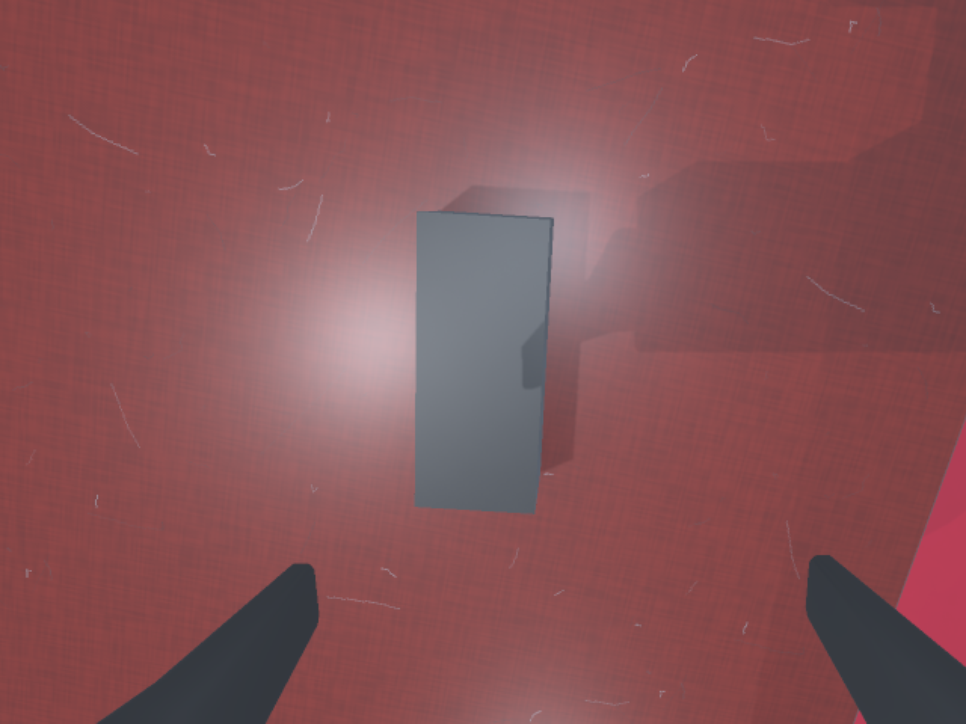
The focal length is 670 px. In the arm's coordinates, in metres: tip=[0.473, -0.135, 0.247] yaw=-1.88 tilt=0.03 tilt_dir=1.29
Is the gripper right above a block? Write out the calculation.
Block: pixel (480, 359)
Going straight down, the gripper lands at: (570, 395)
Gap right in the picture ≈ -0.033 m
Gap up in the picture ≈ 0.026 m
Picture right, in the arm's axes = (cos(yaw), sin(yaw)) = (cos(-1.88), sin(-1.88)) = (-0.304, -0.953)
Picture up, in the arm's axes = (-sin(yaw), cos(yaw)) = (0.953, -0.304)
Move = gap right * picture right + gap up * picture up = -0.033 * (-0.304, -0.953) + 0.026 * (0.953, -0.304) = (0.035, 0.024) m
Target = tip + move = (0.473, -0.135) + (0.035, 0.024) = (0.508, -0.111) m
Length of the move = sqrt(0.035^2 + 0.024^2) = 0.042 m
Lined up (within 0.02 m)? 0.042 >= 0.02, so no
